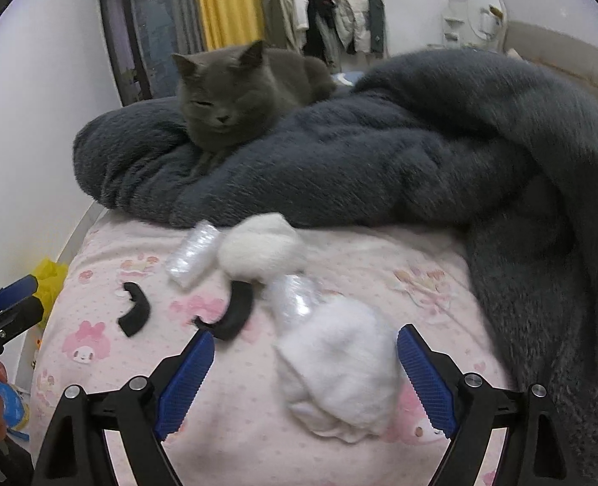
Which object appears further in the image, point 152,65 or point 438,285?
point 152,65

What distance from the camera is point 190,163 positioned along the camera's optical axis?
300 millimetres

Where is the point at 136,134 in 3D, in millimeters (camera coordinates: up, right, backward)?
(141, -209, -264)

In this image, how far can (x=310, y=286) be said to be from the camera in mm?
164

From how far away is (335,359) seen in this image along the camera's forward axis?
0.102 metres

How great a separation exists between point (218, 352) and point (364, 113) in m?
0.274

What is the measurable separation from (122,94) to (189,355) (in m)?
2.578

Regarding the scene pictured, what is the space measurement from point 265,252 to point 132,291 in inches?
5.01

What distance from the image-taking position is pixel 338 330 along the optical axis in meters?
0.109

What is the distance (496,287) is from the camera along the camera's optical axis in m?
0.145

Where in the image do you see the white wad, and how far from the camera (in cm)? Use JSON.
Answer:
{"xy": [340, 369], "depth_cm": 10.0}

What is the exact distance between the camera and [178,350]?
0.537 feet

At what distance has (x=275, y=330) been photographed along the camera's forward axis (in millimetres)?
173

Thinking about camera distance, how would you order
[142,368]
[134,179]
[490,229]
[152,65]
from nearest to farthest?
1. [142,368]
2. [490,229]
3. [134,179]
4. [152,65]

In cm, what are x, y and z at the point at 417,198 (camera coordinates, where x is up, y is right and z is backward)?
(4.0, 10.2, -20.6)

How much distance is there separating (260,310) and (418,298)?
119mm

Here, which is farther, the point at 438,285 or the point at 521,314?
the point at 438,285

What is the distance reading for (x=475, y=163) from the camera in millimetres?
166
